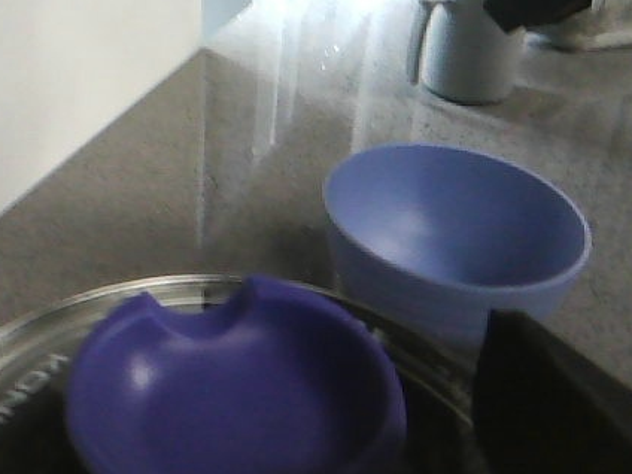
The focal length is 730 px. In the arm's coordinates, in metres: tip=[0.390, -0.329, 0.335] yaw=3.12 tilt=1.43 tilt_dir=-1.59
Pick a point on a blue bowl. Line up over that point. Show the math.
Blue bowl: pixel (444, 236)
Going straight down, the gripper lands at: (238, 468)
Error right in the image ≈ 0.137 m
Error up in the image ≈ 0.306 m
Image right, in the arm's axes = (cos(yaw), sin(yaw)) = (cos(3.12), sin(3.12)) = (-1.000, 0.022)
Image up, in the arm's axes = (-sin(yaw), cos(yaw)) = (-0.022, -1.000)
Move = error right × image right + error up × image up = 0.137 × (-1.000, 0.022) + 0.306 × (-0.022, -1.000) = (-0.144, -0.303) m
Target = tip + move = (0.390, -0.329) + (-0.144, -0.303) = (0.246, -0.632) m
Length of the move = √((-0.144)² + (-0.303)²) = 0.335 m
Already lined up (within 0.02 m)? 0.335 ≥ 0.02, so no
